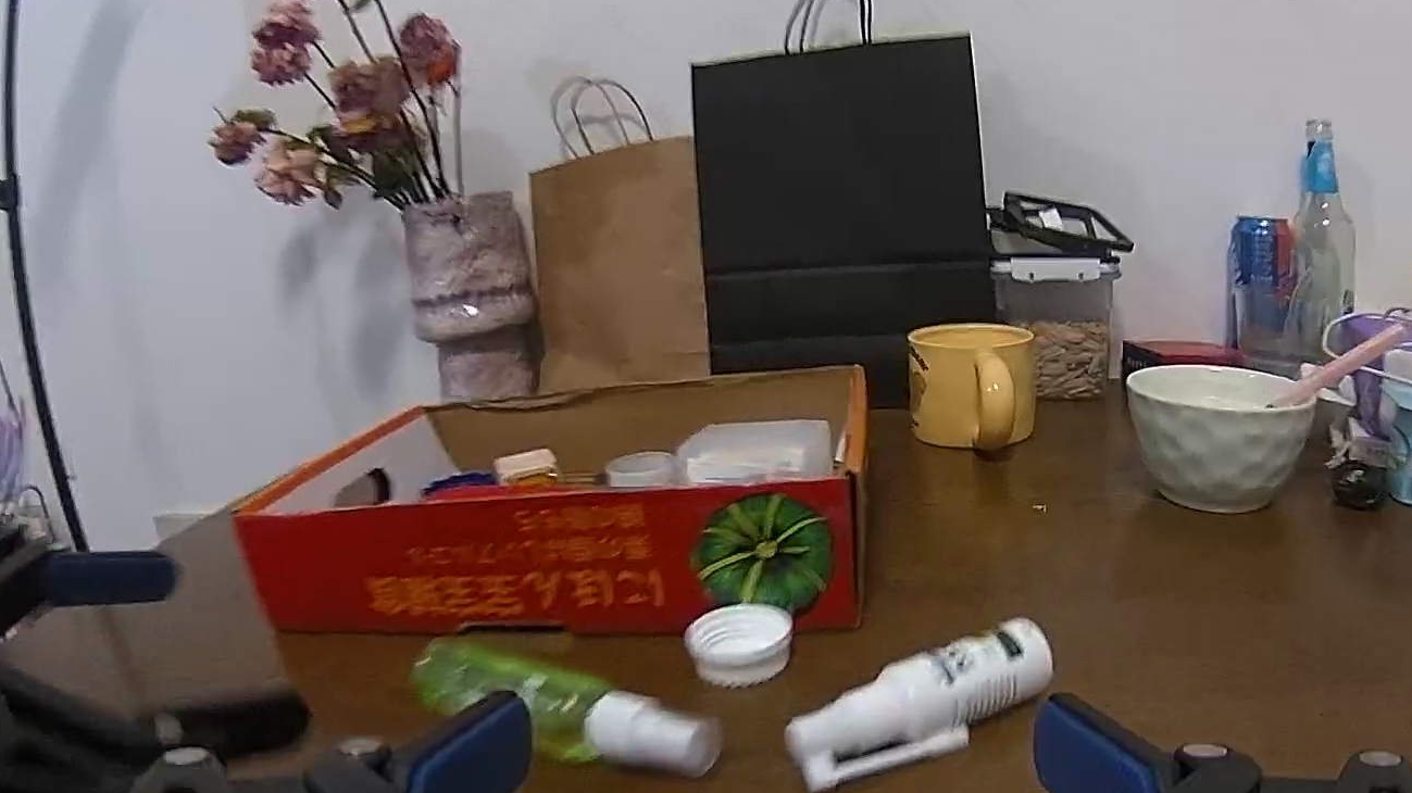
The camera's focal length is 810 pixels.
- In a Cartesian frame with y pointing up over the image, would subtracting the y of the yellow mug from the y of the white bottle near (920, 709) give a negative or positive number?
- negative
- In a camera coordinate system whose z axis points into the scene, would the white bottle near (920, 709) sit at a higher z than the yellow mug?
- no
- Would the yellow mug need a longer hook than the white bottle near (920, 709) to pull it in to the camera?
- yes
